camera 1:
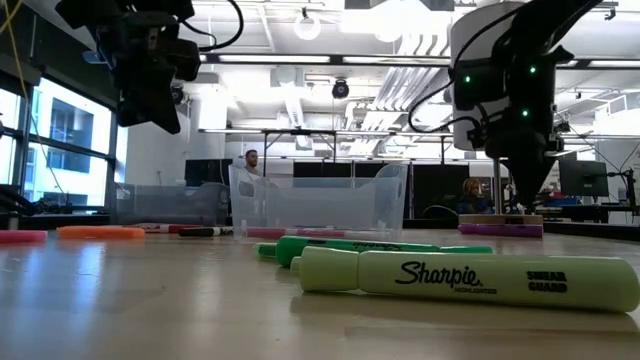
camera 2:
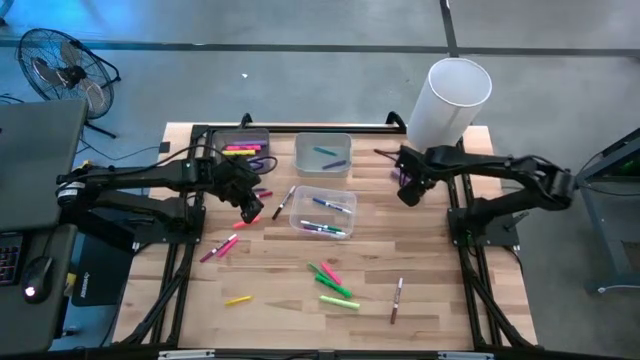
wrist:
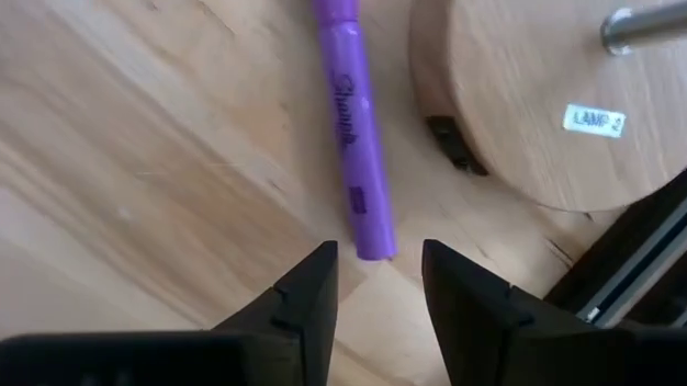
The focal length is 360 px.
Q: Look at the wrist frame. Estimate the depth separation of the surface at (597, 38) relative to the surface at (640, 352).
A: around 9.6 centimetres
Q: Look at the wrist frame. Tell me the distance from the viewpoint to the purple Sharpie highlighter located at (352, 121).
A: around 13.8 centimetres
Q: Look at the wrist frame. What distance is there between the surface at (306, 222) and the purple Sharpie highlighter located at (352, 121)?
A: around 4.9 centimetres
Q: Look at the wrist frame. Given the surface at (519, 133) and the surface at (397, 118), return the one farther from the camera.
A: the surface at (397, 118)
